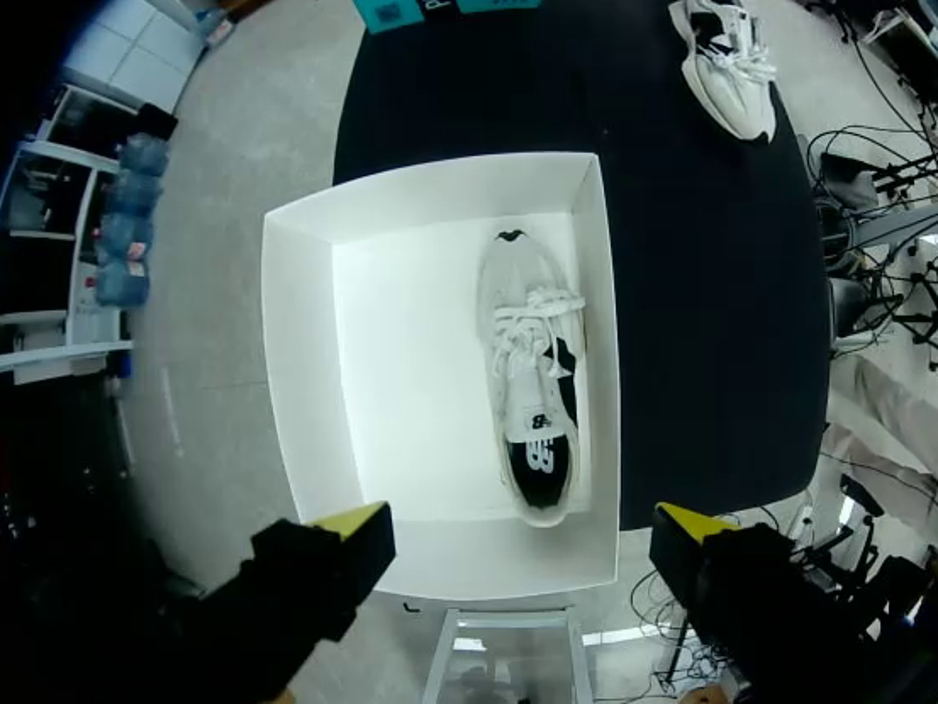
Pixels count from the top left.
I need the width of the shoe @ (528, 307). 8 centimeters
Pick the nearer of the tongue and the box @ (372, 257). the tongue
